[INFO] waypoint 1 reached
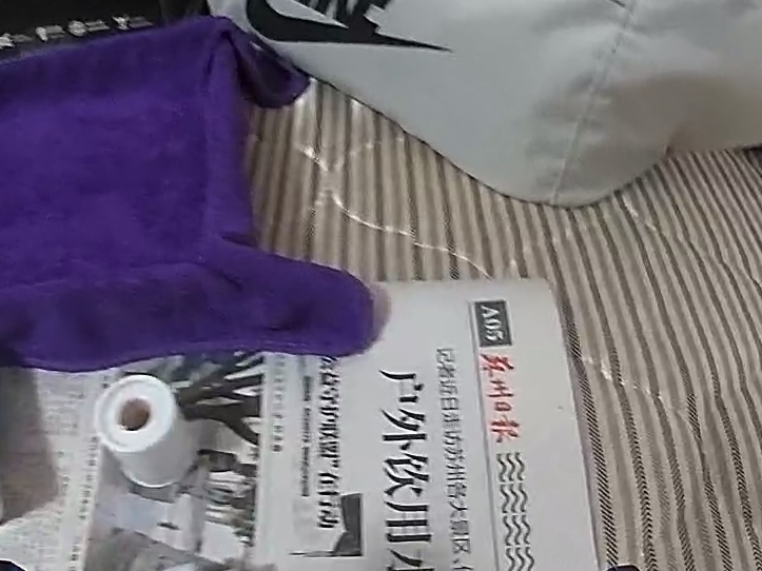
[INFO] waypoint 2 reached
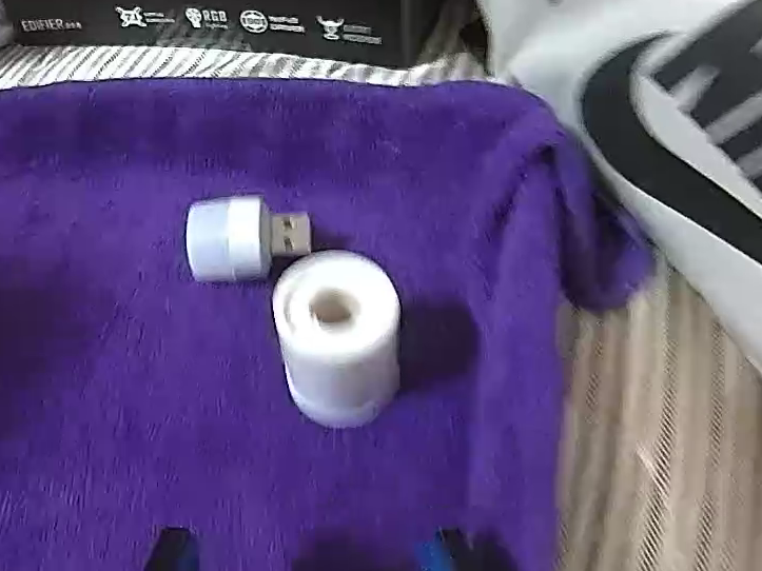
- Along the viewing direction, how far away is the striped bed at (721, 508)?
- Around 14.8 cm
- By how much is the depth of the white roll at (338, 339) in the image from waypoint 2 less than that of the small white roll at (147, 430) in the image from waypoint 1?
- 6.1 cm
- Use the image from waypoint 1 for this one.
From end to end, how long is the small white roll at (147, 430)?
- Around 4.3 cm
